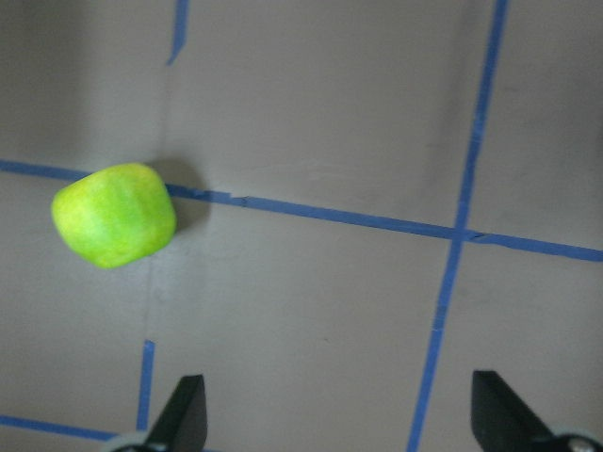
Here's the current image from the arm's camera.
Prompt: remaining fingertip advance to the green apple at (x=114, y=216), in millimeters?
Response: 147 mm

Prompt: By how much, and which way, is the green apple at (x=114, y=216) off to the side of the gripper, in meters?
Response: 0.144 m left

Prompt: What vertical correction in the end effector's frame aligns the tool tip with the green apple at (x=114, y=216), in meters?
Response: 0.051 m up

